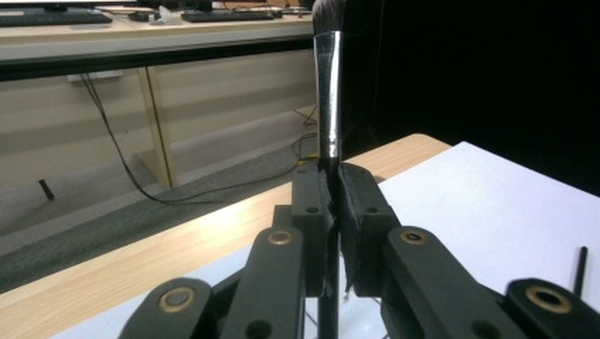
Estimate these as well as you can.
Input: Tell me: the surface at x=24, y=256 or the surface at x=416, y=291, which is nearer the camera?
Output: the surface at x=416, y=291
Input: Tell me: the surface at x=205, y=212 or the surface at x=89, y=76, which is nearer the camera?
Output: the surface at x=89, y=76
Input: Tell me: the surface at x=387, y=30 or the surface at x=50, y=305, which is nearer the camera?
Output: the surface at x=50, y=305
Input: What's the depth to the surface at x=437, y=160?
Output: 55.8 centimetres
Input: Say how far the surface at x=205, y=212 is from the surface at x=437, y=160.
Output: 111.7 centimetres
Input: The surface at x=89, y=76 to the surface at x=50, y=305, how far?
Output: 101.3 centimetres
